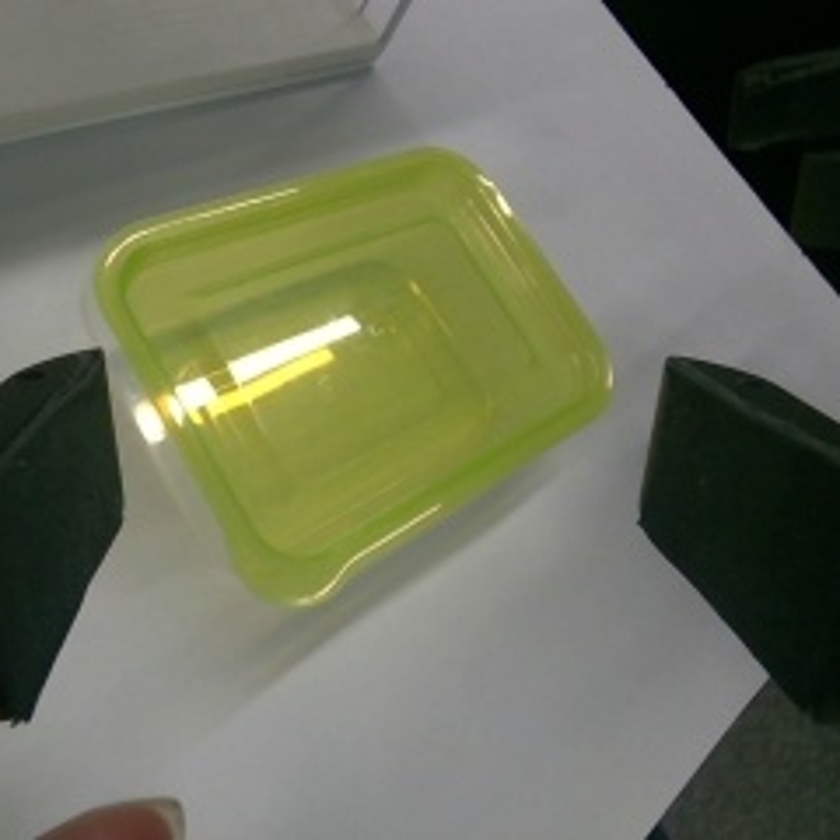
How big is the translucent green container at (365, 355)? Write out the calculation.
Physical size: about 10.8 cm
Edges: (246, 198), (453, 506)
Size in pixels = sqrt((453 - 246)^2 + (506 - 198)^2) = 371 px
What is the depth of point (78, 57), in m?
0.264
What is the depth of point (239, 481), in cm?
23.8
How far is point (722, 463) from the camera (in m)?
0.092
